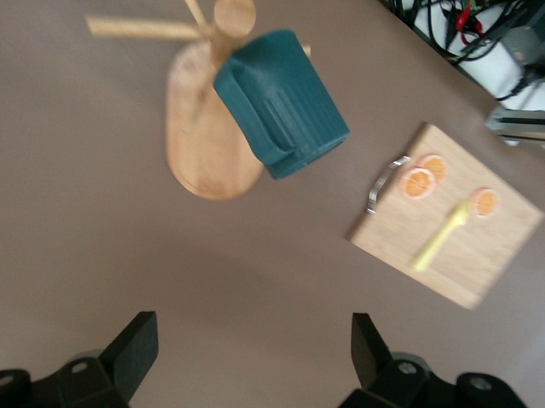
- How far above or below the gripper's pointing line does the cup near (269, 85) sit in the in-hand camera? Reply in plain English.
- Target offset 14.0 centimetres up.
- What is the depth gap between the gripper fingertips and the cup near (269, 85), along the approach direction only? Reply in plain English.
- Roughly 7.4 centimetres ahead of the tips.
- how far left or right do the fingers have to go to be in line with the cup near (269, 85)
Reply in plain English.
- About 0.6 centimetres right.
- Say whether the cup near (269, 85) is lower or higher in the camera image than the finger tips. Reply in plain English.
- In the camera image, the cup near (269, 85) appears higher than the finger tips.
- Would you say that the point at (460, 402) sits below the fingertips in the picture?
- Yes.
